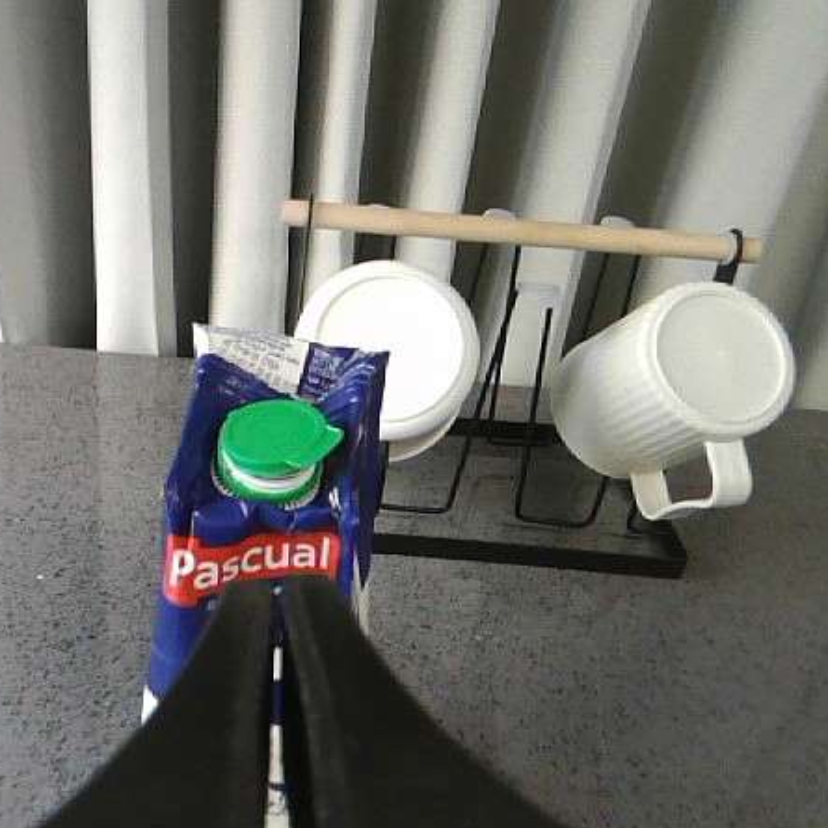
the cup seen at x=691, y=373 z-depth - 41.6 centimeters
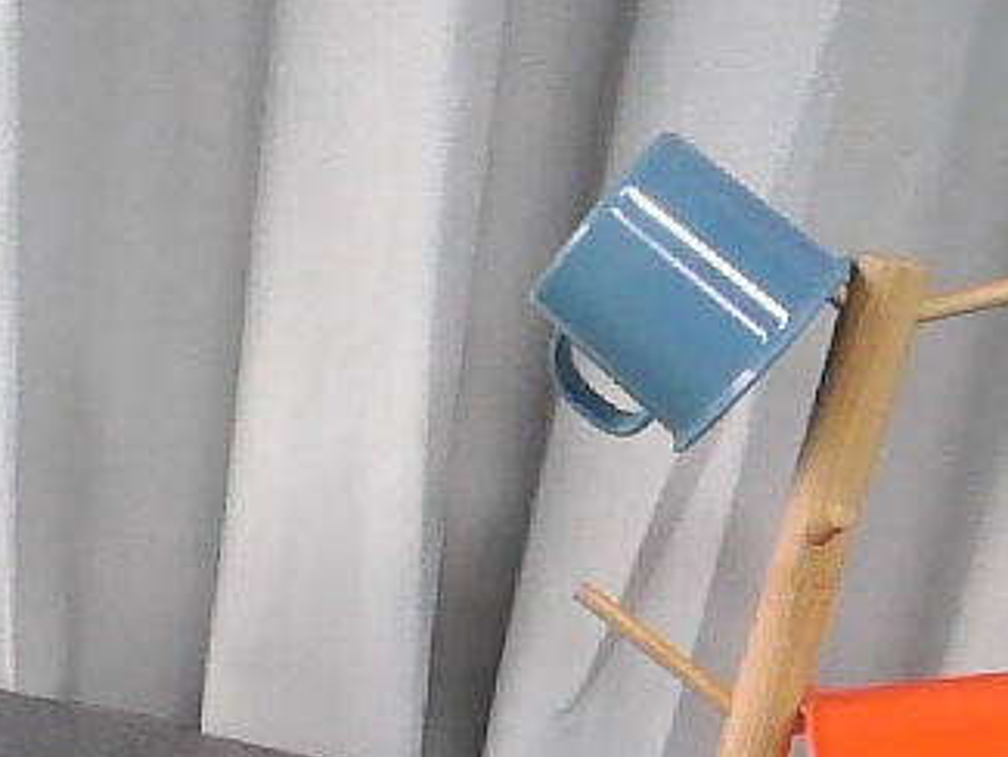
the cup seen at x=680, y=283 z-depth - 43.0 centimeters
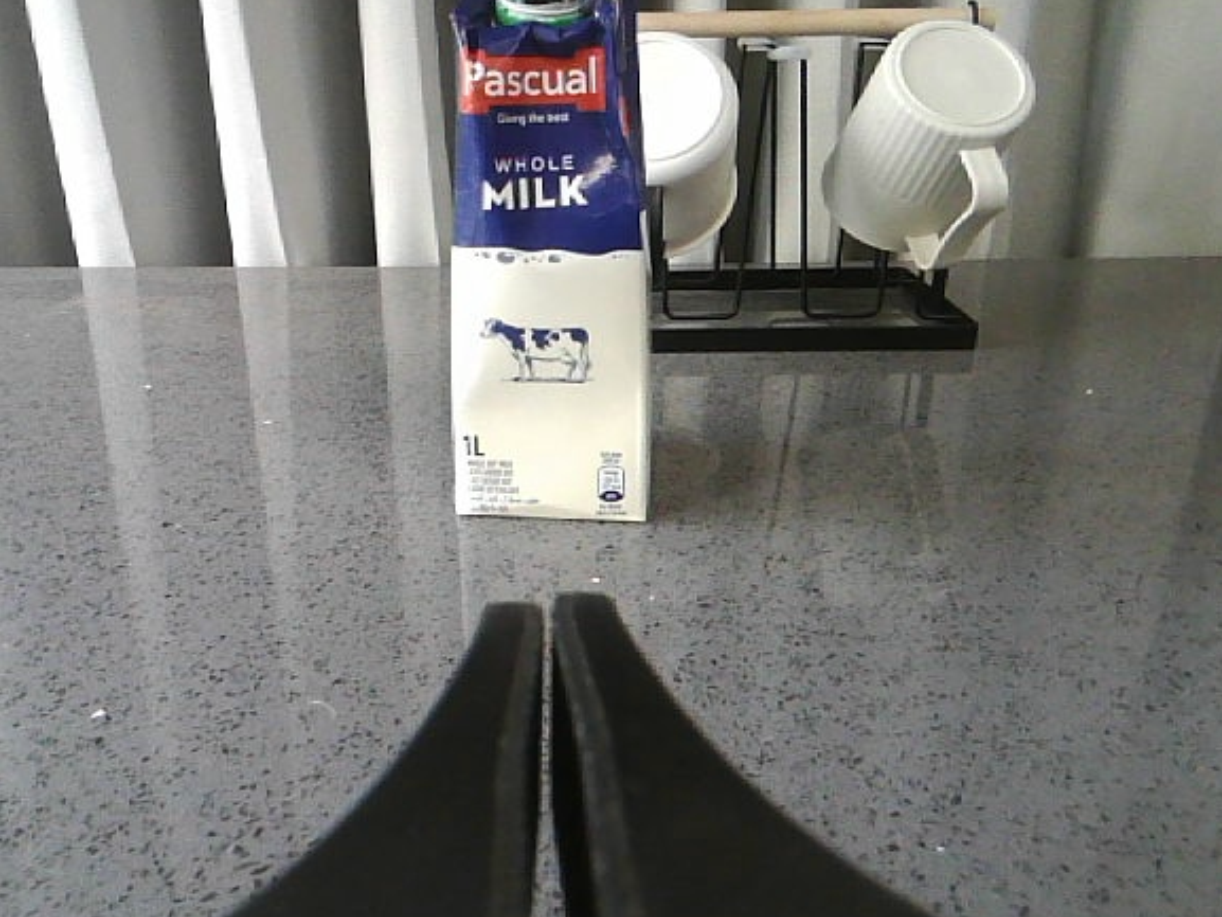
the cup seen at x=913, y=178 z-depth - 52.5 centimeters
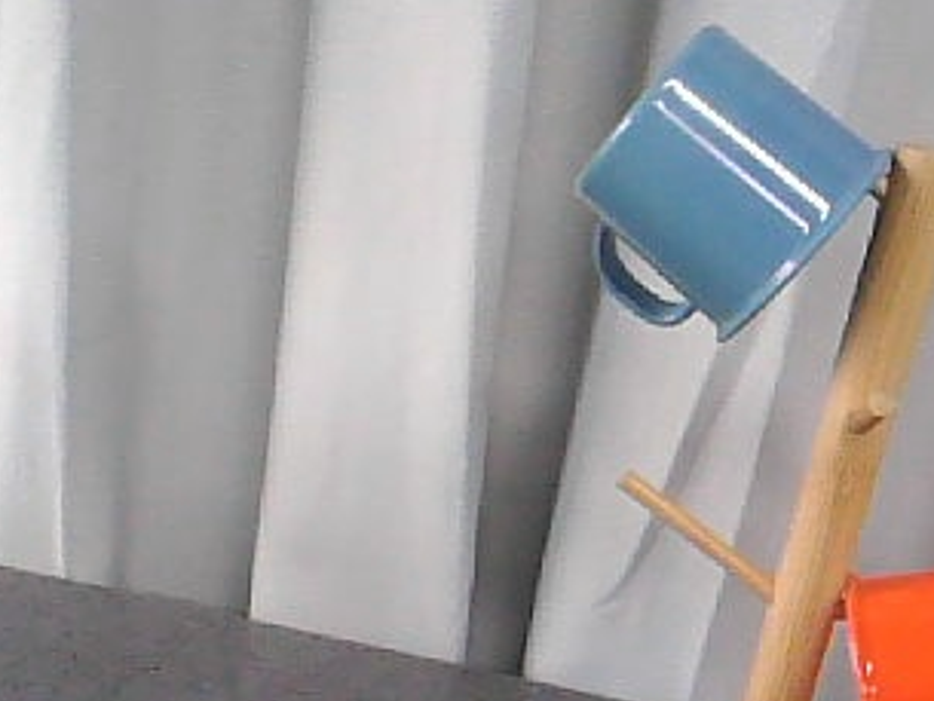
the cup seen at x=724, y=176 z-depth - 43.0 centimeters
